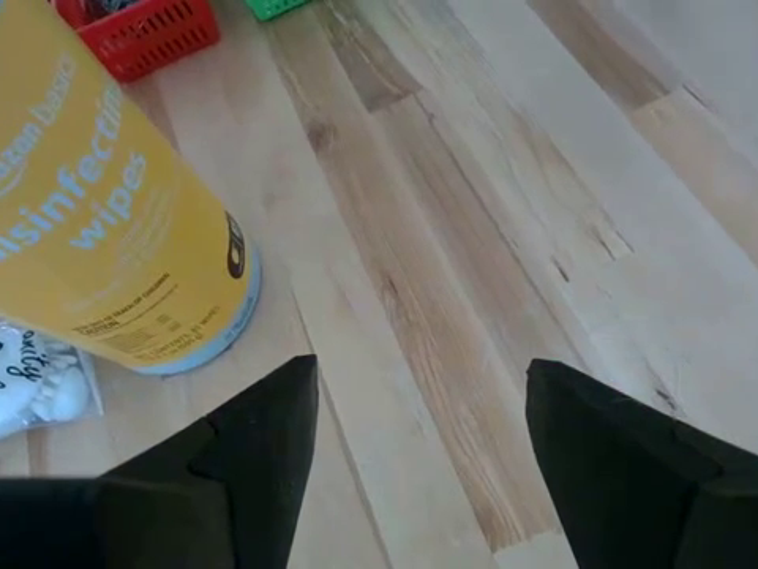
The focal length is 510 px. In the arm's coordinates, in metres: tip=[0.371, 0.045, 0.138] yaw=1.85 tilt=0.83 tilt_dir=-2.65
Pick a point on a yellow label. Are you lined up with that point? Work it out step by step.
Yellow label: pixel (45, 214)
Where the gripper would land if lowered straight down: (466, 461)
Offset right in the image ≈ -0.124 m
Offset up in the image ≈ 0.064 m
Image right, in the arm's axes = (cos(yaw), sin(yaw)) = (cos(1.85), sin(1.85)) = (-0.276, 0.961)
Image up, in the arm's axes = (-sin(yaw), cos(yaw)) = (-0.961, -0.276)
Move = offset right × image right + offset up × image up = -0.124 × (-0.276, 0.961) + 0.064 × (-0.961, -0.276) = (-0.027, -0.137) m
New position = tip + move = (0.371, 0.045) + (-0.027, -0.137) = (0.344, -0.092) m
Length of the move = √((-0.027)² + (-0.137)²) = 0.140 m
Lined up (within 0.02 m)? 0.140 ≥ 0.02, so no
